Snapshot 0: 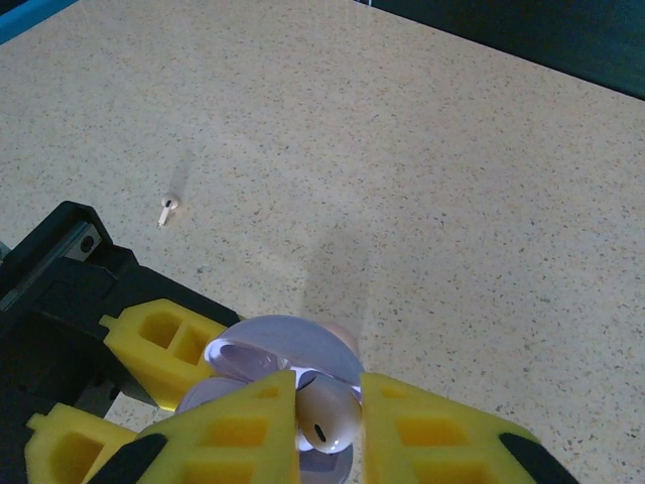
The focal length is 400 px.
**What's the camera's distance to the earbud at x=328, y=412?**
0.089 m from the camera.

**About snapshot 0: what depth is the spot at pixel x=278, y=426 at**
0.066 m from the camera.

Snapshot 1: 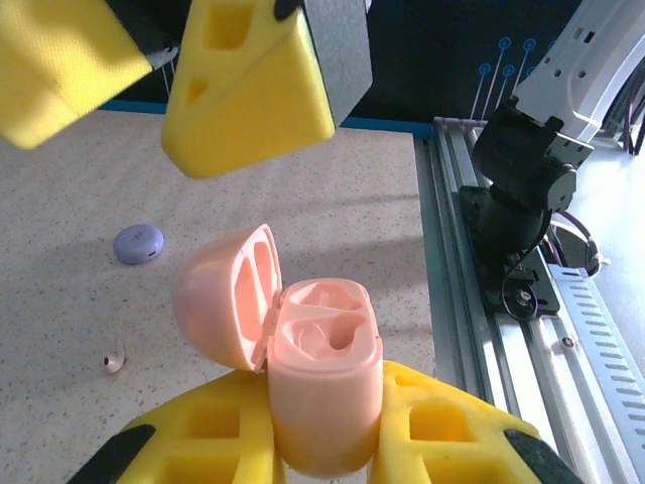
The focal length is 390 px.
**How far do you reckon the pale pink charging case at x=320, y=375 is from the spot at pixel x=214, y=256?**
0.026 m or so.

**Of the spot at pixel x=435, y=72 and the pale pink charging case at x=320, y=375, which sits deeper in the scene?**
The spot at pixel x=435, y=72.

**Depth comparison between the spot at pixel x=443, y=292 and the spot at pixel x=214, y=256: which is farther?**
The spot at pixel x=443, y=292 sits farther back.

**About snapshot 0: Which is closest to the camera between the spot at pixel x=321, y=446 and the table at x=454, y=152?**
The spot at pixel x=321, y=446, it seems.

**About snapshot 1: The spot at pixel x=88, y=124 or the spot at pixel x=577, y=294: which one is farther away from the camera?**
The spot at pixel x=88, y=124, I'd say.

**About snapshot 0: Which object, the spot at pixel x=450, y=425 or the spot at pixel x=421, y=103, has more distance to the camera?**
The spot at pixel x=421, y=103 is more distant.

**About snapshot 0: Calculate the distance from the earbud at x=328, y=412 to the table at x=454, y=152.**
roughly 0.358 m

